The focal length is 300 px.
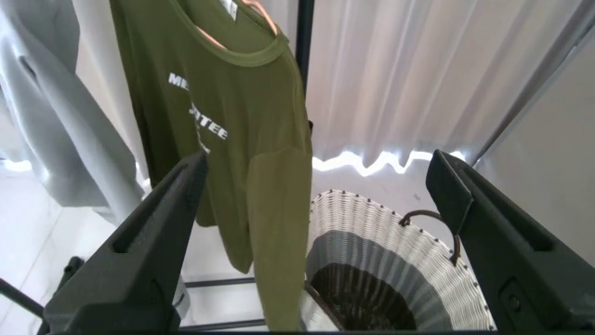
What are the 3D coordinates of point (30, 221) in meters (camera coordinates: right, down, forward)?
(-0.985, 0.195, 1.085)

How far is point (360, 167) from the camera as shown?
146.3cm

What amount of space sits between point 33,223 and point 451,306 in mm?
1395

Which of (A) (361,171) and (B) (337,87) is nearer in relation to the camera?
(B) (337,87)

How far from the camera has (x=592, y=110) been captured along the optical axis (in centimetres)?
97.5

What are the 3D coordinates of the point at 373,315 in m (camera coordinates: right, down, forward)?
(0.241, 0.462, 0.930)

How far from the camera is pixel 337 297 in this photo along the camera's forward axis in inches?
37.99

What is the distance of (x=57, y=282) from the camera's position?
37.61 inches

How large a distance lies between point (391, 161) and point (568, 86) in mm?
695

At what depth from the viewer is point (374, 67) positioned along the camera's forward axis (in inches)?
42.10

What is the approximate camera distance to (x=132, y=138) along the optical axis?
46.22 inches

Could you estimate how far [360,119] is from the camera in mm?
1231

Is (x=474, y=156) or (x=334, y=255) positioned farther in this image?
(x=474, y=156)

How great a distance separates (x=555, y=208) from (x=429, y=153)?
523mm

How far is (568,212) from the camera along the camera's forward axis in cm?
100.6

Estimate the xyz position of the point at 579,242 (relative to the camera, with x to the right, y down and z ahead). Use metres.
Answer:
(0.930, 0.243, 0.966)

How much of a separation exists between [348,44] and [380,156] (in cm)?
59.3

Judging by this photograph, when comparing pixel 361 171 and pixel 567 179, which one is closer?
pixel 567 179

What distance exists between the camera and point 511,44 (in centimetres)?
108.8

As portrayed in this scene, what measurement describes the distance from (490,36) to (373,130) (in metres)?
0.53

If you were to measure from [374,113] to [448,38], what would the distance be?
36.4 centimetres
